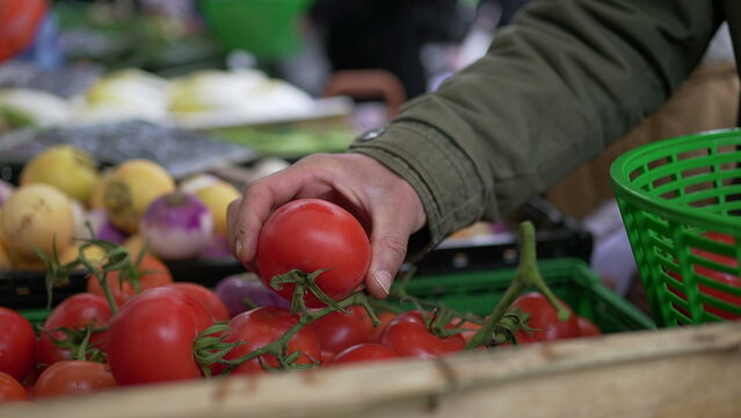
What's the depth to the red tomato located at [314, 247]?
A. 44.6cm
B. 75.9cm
B
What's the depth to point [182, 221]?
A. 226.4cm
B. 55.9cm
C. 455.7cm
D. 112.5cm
D
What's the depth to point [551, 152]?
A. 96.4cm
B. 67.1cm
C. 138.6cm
A
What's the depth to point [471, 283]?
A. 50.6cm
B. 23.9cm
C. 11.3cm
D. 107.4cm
D
